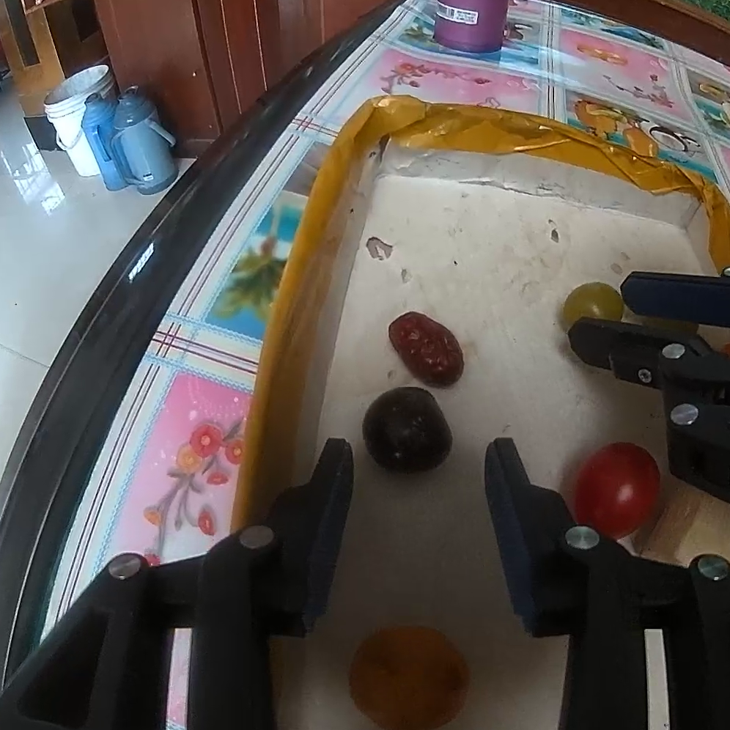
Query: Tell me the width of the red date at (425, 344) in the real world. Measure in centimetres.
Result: around 2.0 cm
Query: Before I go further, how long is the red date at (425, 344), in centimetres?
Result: around 2.9 cm
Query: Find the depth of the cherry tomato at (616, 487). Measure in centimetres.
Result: around 11.9 cm
